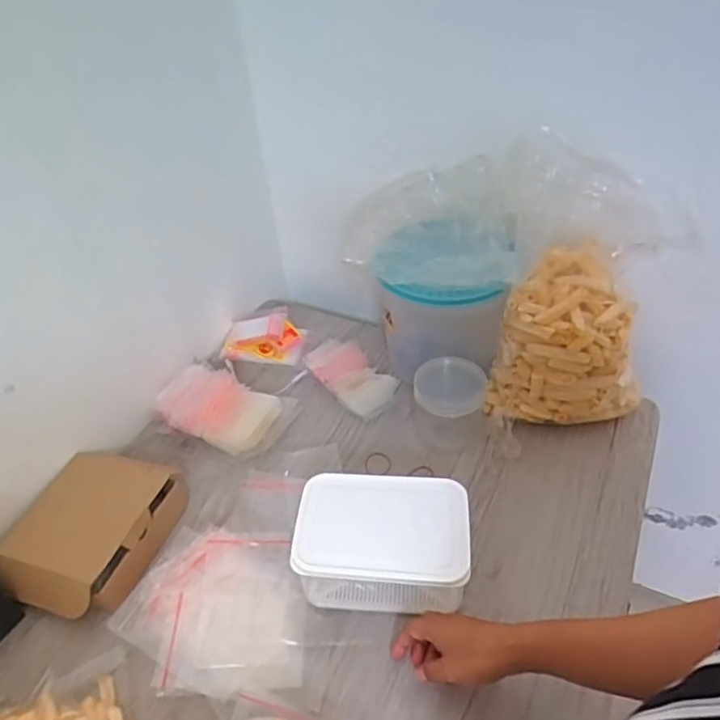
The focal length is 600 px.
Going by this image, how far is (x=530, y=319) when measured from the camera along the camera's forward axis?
758 mm

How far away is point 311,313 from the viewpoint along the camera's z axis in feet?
3.58

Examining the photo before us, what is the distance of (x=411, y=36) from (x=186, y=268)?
669 millimetres

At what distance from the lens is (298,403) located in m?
0.89

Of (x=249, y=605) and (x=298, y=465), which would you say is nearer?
(x=249, y=605)

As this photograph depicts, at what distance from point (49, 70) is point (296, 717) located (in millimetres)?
920

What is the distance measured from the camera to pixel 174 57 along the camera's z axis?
2.855 feet

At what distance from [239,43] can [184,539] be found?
2.212ft

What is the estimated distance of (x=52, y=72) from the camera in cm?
88.4

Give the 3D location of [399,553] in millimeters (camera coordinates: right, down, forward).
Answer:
(41, 204, 631)

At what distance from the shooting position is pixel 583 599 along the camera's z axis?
68.4 cm

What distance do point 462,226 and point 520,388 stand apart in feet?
0.88

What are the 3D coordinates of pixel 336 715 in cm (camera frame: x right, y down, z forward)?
(-2.3, 36.1, 60.6)

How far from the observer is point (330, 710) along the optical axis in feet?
2.00

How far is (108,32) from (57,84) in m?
0.12

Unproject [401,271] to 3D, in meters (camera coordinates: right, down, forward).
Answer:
(0.057, -0.121, 0.817)

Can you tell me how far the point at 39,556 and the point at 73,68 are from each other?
27.02 inches

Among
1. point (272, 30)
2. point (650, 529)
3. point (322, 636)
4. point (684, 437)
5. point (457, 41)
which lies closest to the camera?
point (457, 41)

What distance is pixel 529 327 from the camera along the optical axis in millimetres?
763

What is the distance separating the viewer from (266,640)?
2.156 ft

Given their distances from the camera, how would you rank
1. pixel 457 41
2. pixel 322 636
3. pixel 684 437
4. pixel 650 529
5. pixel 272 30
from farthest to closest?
pixel 650 529 → pixel 684 437 → pixel 272 30 → pixel 322 636 → pixel 457 41

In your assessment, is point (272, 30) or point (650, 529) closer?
point (272, 30)

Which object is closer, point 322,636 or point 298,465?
point 322,636
